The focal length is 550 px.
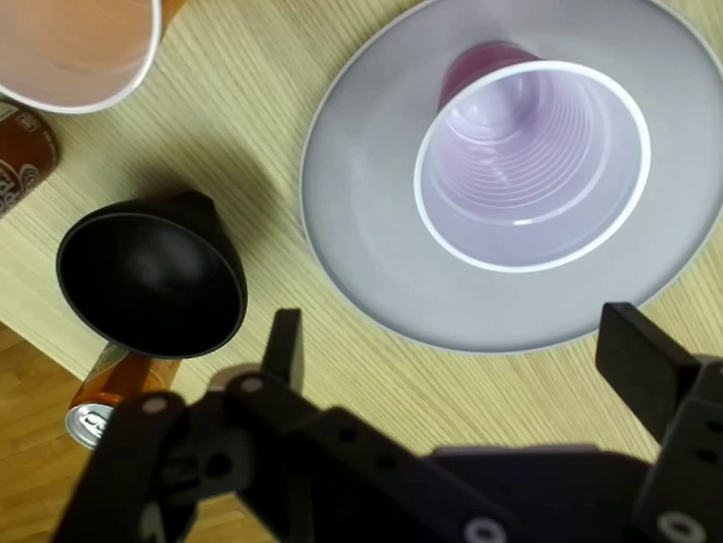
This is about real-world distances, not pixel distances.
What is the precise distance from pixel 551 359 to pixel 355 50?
28.9 centimetres

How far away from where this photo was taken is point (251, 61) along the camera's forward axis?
322mm

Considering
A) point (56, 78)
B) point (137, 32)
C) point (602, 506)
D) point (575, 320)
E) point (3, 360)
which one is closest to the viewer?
point (602, 506)

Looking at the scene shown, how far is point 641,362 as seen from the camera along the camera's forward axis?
0.457ft

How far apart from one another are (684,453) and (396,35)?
26.8cm

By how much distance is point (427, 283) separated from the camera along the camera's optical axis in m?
0.409

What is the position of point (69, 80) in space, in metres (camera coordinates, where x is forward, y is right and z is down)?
(0.233, -0.126, -0.082)

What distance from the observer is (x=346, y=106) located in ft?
1.073

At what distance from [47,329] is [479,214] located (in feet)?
1.274

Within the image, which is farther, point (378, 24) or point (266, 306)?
point (266, 306)

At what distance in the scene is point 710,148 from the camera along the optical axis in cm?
32.9

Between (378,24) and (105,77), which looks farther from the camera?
(378,24)

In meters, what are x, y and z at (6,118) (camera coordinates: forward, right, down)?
(0.324, -0.213, -0.092)

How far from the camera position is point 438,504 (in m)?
0.075

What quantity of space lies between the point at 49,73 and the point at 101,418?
232 millimetres

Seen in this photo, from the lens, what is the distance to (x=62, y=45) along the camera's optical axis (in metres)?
0.244

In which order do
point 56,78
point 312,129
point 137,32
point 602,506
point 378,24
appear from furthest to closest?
point 312,129
point 378,24
point 137,32
point 56,78
point 602,506

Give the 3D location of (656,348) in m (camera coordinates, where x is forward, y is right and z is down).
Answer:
(0.131, 0.069, 0.018)

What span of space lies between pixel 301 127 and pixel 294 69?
0.037 metres

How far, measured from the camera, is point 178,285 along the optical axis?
406mm

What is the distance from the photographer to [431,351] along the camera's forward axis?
1.494 ft

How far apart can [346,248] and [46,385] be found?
1.616 meters

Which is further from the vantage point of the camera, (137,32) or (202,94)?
(202,94)
